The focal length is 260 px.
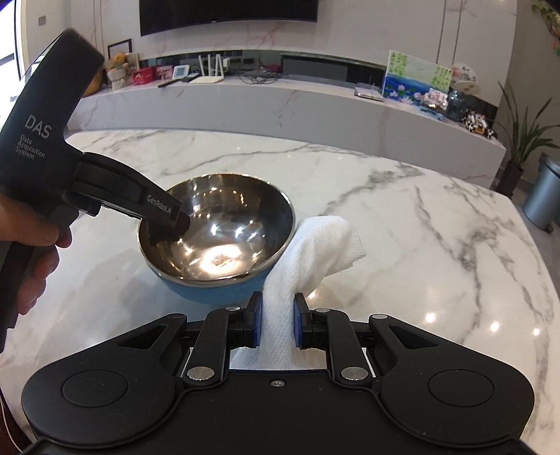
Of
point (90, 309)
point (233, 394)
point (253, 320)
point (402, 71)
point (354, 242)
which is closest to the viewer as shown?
point (233, 394)

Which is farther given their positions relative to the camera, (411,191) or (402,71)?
(402,71)

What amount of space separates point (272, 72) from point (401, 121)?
0.837 m

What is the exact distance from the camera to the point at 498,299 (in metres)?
0.228

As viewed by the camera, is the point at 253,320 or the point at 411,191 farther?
the point at 411,191

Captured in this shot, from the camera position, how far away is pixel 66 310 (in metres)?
0.201

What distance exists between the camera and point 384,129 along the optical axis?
1.200m

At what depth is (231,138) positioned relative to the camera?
476mm

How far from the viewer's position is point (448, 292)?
24.0 cm

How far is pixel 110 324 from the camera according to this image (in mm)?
199

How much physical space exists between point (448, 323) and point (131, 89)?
2.020 meters

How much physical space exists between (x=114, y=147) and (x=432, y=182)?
2.095 ft

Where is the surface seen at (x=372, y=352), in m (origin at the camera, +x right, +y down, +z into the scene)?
(0.033, 0.041, 0.082)

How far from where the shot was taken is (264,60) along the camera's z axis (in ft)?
4.462

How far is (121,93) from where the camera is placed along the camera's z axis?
140.5 centimetres

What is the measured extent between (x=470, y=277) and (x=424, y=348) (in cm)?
27.1

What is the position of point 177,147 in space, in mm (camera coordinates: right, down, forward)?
(-190, -166, 449)

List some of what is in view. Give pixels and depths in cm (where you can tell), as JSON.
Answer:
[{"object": "grey bin", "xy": [543, 196]}, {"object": "crumpled white paper towel", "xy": [315, 252], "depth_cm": 15.1}, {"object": "potted plant", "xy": [518, 140]}, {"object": "low marble ledge", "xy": [280, 101], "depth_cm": 126.2}]
